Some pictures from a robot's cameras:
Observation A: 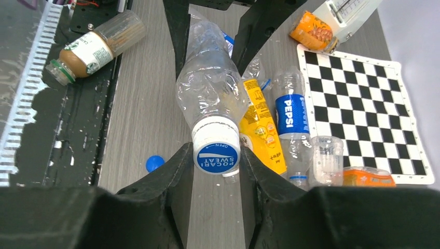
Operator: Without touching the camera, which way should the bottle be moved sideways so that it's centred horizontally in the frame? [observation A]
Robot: right
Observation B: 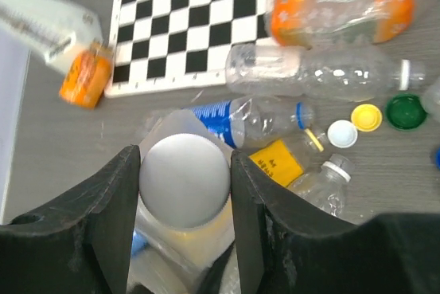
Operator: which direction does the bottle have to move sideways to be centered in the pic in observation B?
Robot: left
